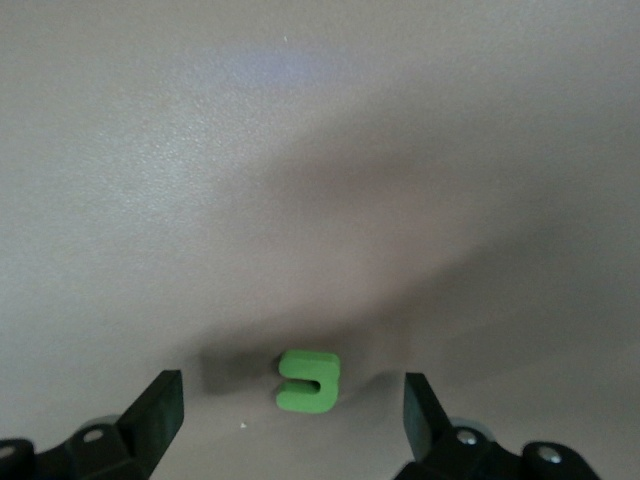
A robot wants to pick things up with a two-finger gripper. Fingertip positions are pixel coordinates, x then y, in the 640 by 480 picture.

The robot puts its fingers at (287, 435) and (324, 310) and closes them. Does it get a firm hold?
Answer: Yes

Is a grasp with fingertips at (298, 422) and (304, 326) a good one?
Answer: Yes

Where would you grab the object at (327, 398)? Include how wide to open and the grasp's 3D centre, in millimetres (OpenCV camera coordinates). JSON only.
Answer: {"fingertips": [[252, 371], [365, 380]], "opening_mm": 46, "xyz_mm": [-6, 54, 155]}

